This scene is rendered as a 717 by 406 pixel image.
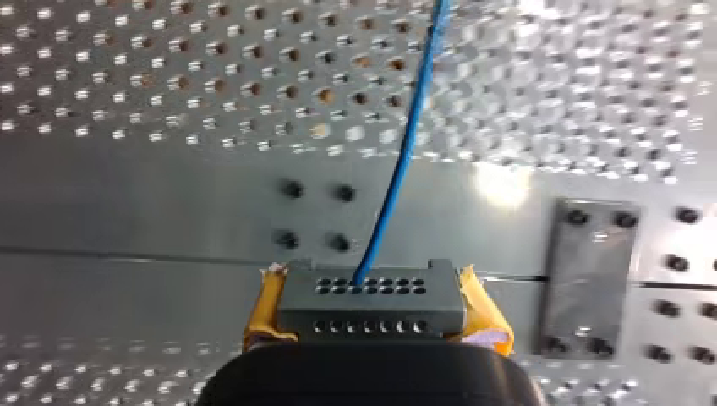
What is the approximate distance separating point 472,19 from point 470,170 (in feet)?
0.276

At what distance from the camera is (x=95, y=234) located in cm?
29.2

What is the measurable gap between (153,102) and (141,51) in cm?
2.7

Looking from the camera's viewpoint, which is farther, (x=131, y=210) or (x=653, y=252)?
(x=653, y=252)

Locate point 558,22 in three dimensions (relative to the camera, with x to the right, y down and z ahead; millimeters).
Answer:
(112, -110, 289)

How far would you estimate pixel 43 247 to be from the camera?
0.292m

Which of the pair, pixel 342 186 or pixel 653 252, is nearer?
pixel 342 186

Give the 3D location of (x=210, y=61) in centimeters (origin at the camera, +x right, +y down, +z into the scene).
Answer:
(-8.2, -8.5, 28.0)

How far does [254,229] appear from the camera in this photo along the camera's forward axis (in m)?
0.298

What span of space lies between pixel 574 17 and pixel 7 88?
31.5 cm

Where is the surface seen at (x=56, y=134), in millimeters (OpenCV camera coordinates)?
(-167, -46, 282)

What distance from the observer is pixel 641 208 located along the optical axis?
12.27 inches

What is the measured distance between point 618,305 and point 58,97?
34.8 centimetres

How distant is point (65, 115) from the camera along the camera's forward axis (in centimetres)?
28.1

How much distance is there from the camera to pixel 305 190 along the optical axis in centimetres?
29.6

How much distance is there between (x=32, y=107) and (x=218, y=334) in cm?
16.4

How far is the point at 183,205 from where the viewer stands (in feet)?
0.961

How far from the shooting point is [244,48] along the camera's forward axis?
28.0cm

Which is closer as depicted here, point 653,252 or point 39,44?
point 39,44

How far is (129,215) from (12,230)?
0.065 meters

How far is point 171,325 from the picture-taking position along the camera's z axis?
30.4 centimetres
